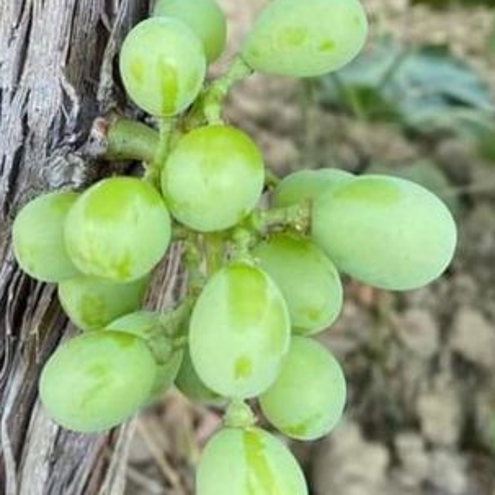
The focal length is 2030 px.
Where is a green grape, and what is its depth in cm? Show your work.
Location: (384, 231)
Edges: (312, 211), (453, 250)
Span in pixels = sqrt((453 - 312)**2 + (250 - 211)**2) = 146 px
Physical span ~ 2.3 cm
Depth = focal length * physical span / span in pixels = 2030 * 2.3 / 146 = 32.0 cm
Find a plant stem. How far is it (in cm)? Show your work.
Location: (216, 95)
Edges: (190, 126), (245, 61)
Span in pixels = sqrt((245 - 190)**2 + (126 - 61)**2) = 85 px
Physical span ~ 1.4 cm
Depth = focal length * physical span / span in pixels = 2030 * 1.4 / 85 = 33.4 cm
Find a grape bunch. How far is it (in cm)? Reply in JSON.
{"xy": [224, 258], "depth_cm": 33.4}
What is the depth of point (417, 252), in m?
0.32
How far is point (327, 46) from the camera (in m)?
0.33
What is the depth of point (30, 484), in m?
0.41
